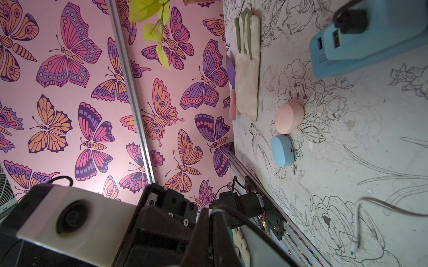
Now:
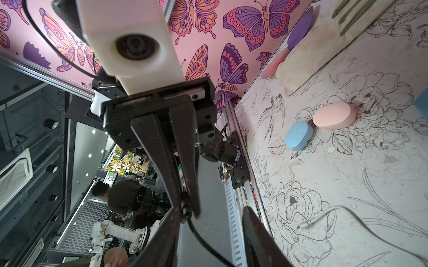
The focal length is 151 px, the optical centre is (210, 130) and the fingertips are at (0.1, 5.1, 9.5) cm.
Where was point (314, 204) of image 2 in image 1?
[343, 212]
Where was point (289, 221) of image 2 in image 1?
[342, 249]
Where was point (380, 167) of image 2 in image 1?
[351, 136]
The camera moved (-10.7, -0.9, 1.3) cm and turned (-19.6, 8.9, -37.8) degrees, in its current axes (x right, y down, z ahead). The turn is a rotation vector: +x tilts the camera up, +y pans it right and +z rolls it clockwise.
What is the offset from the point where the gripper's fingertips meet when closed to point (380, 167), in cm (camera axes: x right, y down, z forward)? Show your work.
Match in image 1: (351, 136)
Lens distortion: small
Without the rotation = (351, 136) rotated by (19.6, -8.9, 37.8) degrees = (296, 156)
Shift in x = 296 − 380 = -84 px
Pixels from centre = 296 − 210 = 86 px
Depth = (focal length × move right − pixels from centre × move ahead) ÷ shift = (151 × (-10.7) − 86 × 1.3) ÷ (-84) = (-1615.7 − 111.8) ÷ (-84) = -1727.5 ÷ (-84) = 20.6 cm
Right of the camera ≈ 23.3 cm
Down from the camera ≈ 4.7 cm
From the fingertips = (right, down, depth) − fingertips = (23.3, 4.7, 20.6) − (0.1, 5.1, 9.5) = (23.2, -0.4, 11.1) cm
Between the fingers? no
